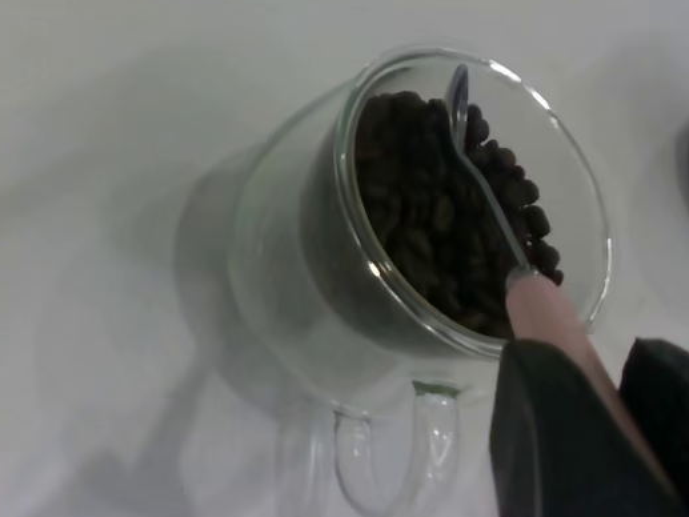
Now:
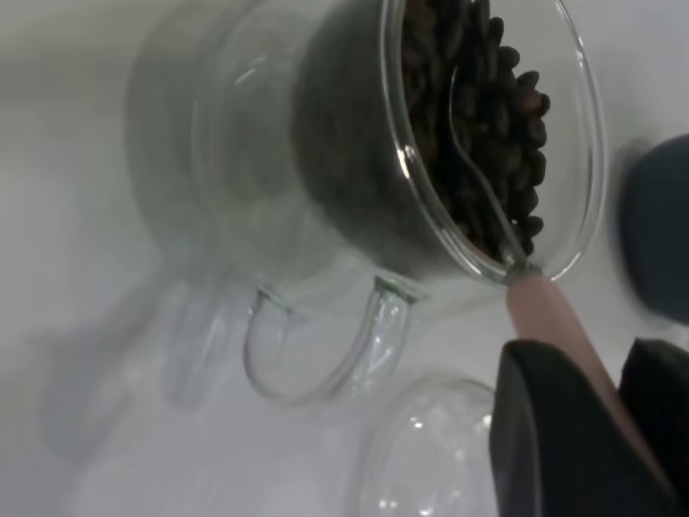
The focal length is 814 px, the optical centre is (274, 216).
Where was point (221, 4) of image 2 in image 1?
[234, 166]
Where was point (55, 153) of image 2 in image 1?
[128, 350]
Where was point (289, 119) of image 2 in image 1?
[307, 258]
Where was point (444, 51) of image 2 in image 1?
[411, 165]
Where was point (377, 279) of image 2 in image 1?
[416, 383]
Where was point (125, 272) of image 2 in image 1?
[216, 428]
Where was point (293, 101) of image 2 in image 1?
[304, 244]
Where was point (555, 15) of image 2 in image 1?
[513, 85]
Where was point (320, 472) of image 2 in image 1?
out of view
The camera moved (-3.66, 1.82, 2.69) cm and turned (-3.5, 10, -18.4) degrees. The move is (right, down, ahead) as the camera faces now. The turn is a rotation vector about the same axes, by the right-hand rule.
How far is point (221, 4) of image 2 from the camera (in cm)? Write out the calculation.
Same point in image 1: (234, 166)
Lens distortion: small
Without the rotation = (234, 166) rotated by (3.5, -10, 18.4) degrees = (117, 81)
Shift in x = 117 - 221 = -104 px
Pixels from centre = 117 - 274 = -157 px
Depth = (focal length * move right - pixels from centre * move ahead) / shift = (814 * (-3.66) - (-157) * 2.69) / (-104) = (-2979.24 - (-422.33)) / (-104) = -2556.91 / (-104) = 24.6 cm
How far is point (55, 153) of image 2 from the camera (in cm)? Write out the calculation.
Same point in image 1: (128, 350)
Lens distortion: small
Without the rotation = (128, 350) rotated by (3.5, -10, 18.4) degrees = (-50, 227)
Shift in x = -50 - 55 = -105 px
Pixels from centre = -50 - 274 = -324 px
Depth = (focal length * move right - pixels from centre * move ahead) / shift = (814 * (-3.66) - (-324) * 2.69) / (-105) = (-2979.24 - (-871.56)) / (-105) = -2107.68 / (-105) = 20.1 cm
